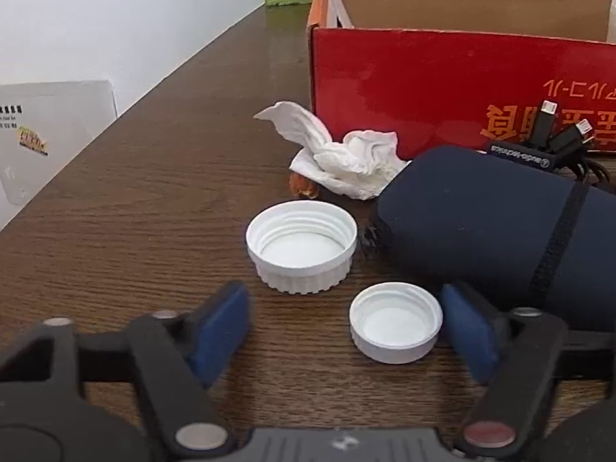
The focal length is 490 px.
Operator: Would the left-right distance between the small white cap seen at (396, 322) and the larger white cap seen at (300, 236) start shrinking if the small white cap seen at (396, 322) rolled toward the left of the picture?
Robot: yes
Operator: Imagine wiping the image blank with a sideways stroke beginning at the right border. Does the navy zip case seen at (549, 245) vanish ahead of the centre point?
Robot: yes
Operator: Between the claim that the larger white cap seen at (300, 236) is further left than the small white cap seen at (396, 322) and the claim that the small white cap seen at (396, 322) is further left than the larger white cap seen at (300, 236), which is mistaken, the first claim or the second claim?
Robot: the second claim
